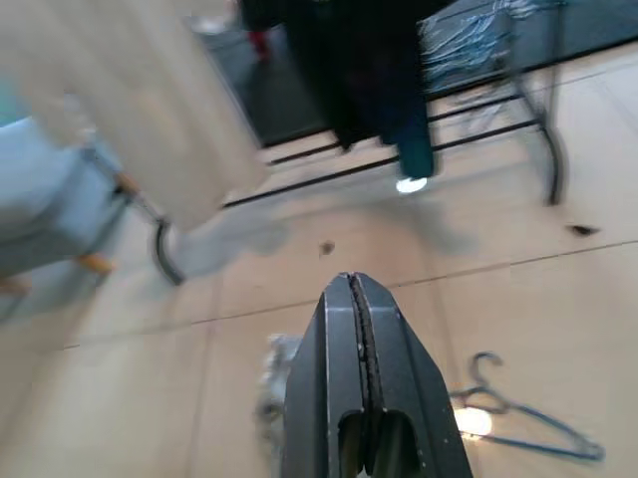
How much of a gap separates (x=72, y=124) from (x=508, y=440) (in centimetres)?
95.5

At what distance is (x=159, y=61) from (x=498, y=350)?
2.810 ft

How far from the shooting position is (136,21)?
735 millimetres

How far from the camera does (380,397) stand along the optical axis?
7.0 centimetres

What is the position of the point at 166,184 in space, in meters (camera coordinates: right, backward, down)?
(-0.338, -0.906, -0.112)

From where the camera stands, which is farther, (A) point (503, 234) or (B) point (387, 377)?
(A) point (503, 234)

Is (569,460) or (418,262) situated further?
(418,262)

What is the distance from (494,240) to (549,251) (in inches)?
4.29

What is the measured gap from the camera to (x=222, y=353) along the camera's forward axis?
968 millimetres

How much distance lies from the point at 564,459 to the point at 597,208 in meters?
0.521

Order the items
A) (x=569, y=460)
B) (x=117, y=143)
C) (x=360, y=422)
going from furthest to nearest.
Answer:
(x=117, y=143)
(x=569, y=460)
(x=360, y=422)

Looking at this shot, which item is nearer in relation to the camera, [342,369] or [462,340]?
[342,369]

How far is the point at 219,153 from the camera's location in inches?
37.61

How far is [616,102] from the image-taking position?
101.5 centimetres

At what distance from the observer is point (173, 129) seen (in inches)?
34.38

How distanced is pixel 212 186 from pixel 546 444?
0.834m

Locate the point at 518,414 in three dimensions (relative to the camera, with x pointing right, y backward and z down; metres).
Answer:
(0.338, -0.680, 0.304)

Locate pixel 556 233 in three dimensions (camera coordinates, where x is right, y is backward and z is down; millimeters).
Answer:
(511, -864, -3)

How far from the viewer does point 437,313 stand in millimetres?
843

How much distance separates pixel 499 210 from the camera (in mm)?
942

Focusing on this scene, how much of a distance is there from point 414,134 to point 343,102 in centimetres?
16.6

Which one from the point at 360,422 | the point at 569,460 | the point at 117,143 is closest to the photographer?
the point at 360,422

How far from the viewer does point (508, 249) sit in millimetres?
877
